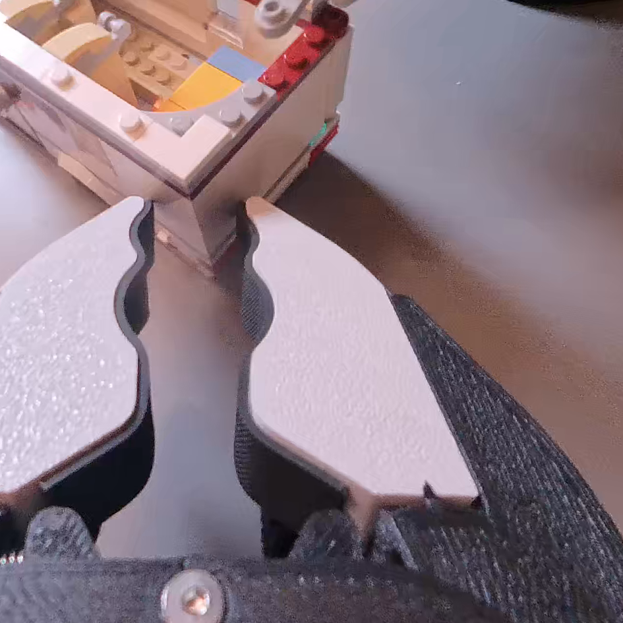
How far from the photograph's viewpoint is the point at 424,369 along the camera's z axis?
0.286 ft

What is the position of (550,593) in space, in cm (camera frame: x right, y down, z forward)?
(2.3, 2.8, 6.6)

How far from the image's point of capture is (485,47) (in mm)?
206

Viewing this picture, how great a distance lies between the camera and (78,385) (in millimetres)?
73

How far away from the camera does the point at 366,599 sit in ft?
0.19

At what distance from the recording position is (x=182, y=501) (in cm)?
15.3

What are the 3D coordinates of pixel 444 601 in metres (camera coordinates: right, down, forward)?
(0.011, 0.027, 0.059)

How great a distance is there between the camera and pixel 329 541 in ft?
0.21

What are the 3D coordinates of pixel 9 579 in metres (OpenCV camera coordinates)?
(-0.030, 0.026, 0.050)

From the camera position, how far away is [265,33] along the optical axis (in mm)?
104

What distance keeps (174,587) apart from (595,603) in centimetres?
4.3

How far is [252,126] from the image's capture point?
0.12m

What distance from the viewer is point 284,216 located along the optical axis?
0.12 metres
